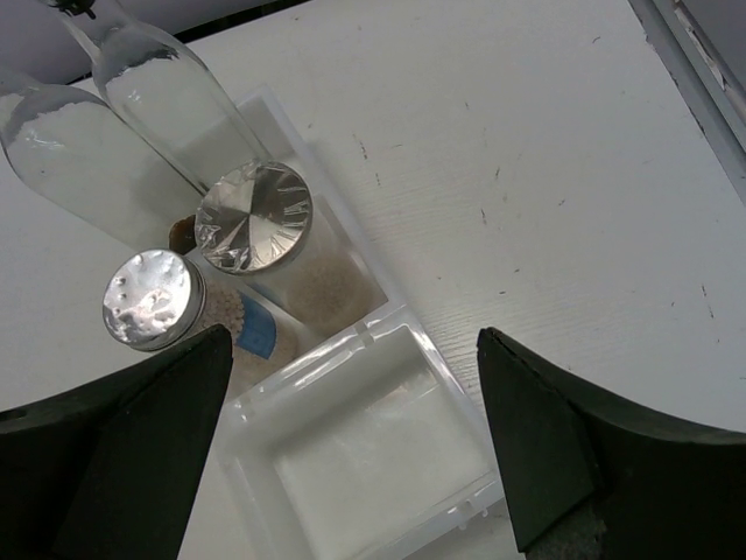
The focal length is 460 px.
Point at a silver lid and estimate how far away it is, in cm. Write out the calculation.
Position in the image: (154, 296)
Edge pixels: (124, 343), (181, 258)
Size in the image = sqrt((181 - 124)^2 + (343 - 258)^2) = 102 px
True size ≈ 5.5 cm
Distance = focal length * true size / size in the image = 460 * 5.5 / 102 = 24.8 cm
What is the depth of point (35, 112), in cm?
23.9
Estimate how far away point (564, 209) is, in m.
0.373
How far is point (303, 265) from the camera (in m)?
0.258
